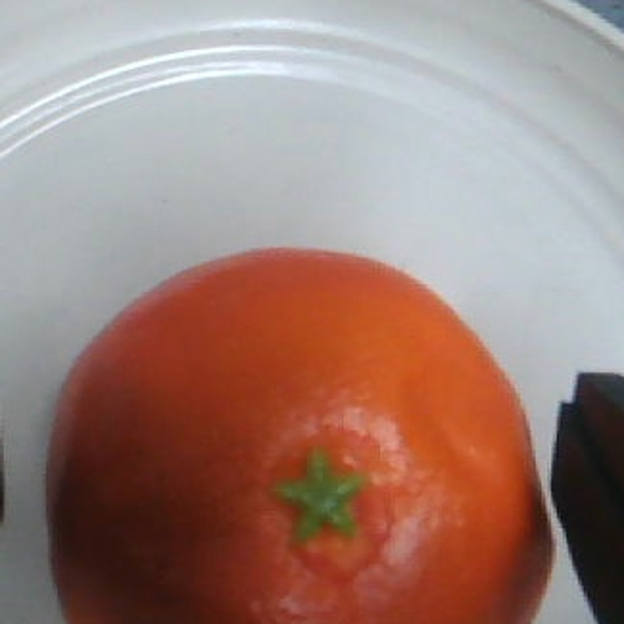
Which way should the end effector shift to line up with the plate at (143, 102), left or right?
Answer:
Left.
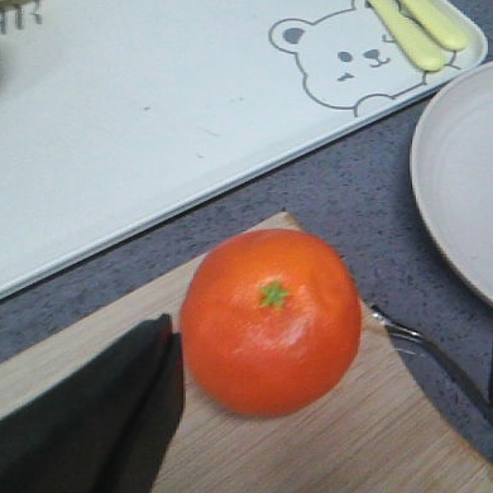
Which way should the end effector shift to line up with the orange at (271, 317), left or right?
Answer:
Left.
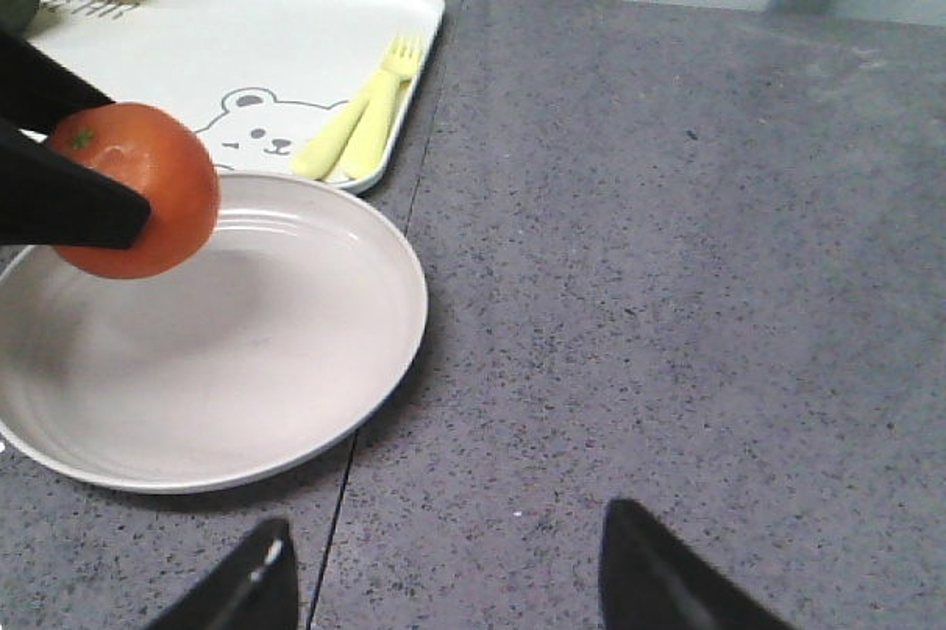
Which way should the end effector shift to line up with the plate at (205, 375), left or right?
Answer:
Left.
